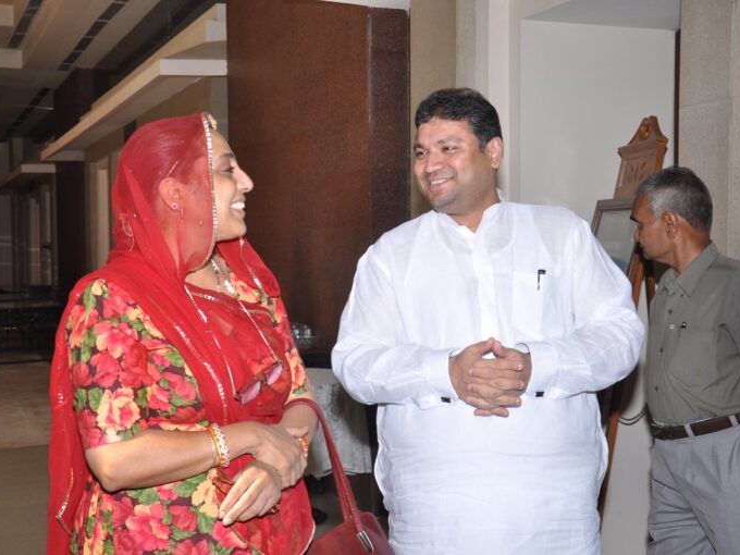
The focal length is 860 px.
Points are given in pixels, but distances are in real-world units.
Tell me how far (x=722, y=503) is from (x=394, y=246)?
157cm

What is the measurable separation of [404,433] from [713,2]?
79.4 inches

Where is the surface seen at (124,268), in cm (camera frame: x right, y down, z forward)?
(-51, -2, 180)

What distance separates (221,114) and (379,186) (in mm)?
3985

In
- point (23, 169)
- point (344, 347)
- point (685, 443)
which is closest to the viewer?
point (344, 347)

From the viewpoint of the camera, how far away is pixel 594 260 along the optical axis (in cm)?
223

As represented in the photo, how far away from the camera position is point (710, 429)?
3.04 meters

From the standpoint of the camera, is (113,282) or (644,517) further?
(644,517)

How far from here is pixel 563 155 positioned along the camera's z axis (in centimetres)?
429

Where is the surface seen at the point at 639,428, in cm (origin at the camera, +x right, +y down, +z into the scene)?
(128, 72, 411)

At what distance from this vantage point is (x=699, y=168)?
3202 millimetres

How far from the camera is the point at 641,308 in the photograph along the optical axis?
414 centimetres

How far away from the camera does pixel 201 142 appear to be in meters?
1.87

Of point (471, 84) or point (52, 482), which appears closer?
point (52, 482)

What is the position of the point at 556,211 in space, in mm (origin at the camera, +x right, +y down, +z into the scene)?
(499, -176, 2311)

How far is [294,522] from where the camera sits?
1.95 meters

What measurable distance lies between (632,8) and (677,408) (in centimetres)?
195

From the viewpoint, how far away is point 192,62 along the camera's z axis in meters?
8.02

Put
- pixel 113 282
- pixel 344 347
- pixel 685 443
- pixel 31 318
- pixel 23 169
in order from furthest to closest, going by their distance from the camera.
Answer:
pixel 23 169, pixel 31 318, pixel 685 443, pixel 344 347, pixel 113 282

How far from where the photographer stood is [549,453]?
2113 millimetres

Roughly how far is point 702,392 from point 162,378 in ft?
6.79

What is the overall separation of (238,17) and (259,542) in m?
6.20
